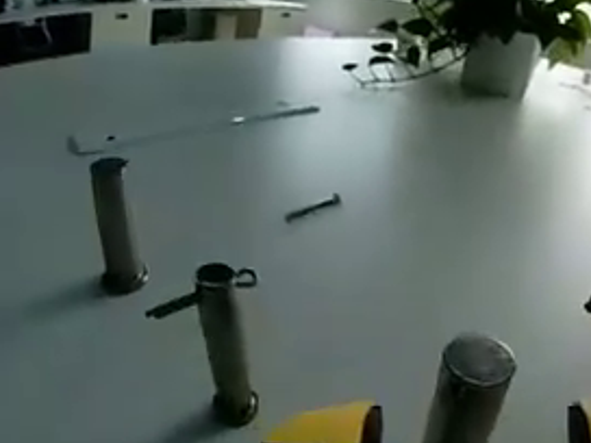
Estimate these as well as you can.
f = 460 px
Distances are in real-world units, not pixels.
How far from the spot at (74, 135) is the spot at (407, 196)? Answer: Best guess: 33.5 cm.
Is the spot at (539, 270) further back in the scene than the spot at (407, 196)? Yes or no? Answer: No
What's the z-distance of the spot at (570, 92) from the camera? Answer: It's roughly 95.8 cm from the lens.
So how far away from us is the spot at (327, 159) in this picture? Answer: It's about 40.5 cm away.
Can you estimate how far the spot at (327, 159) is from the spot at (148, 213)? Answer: About 17.1 cm apart.
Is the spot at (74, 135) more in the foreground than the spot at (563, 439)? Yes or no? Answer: No
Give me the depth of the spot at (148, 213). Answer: Its depth is about 30.4 cm.
